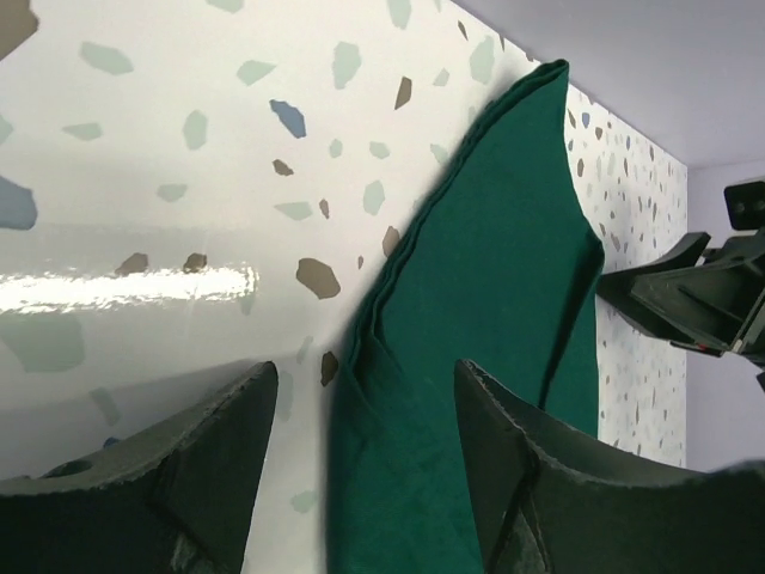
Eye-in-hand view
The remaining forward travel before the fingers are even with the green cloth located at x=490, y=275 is 3.6 in.
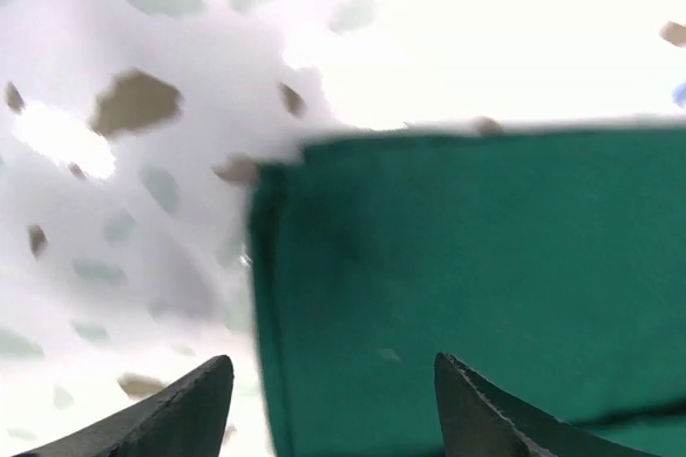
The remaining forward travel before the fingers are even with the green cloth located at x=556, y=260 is 2.0 in.
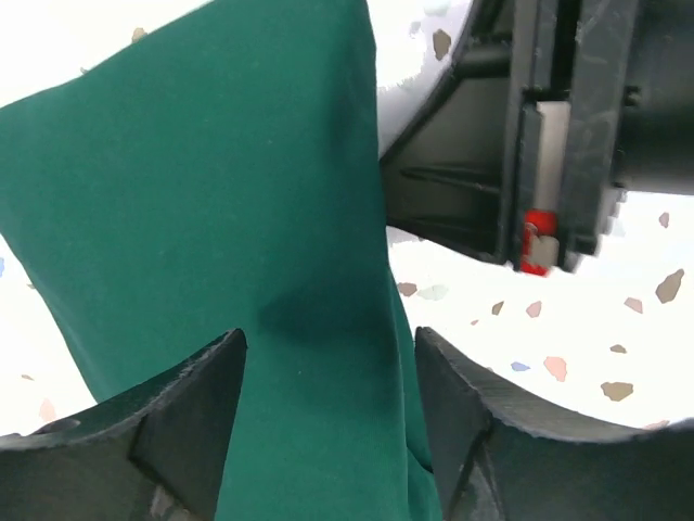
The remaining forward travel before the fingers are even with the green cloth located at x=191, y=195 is 2.3 in.
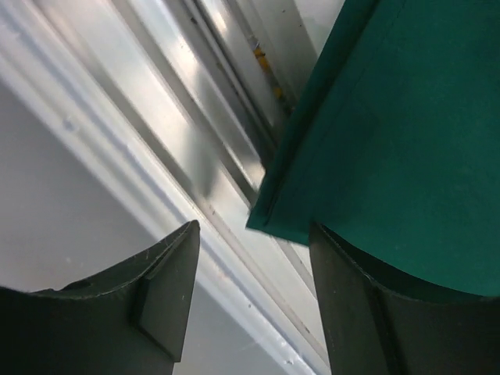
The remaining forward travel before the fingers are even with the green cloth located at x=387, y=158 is 0.3 in.
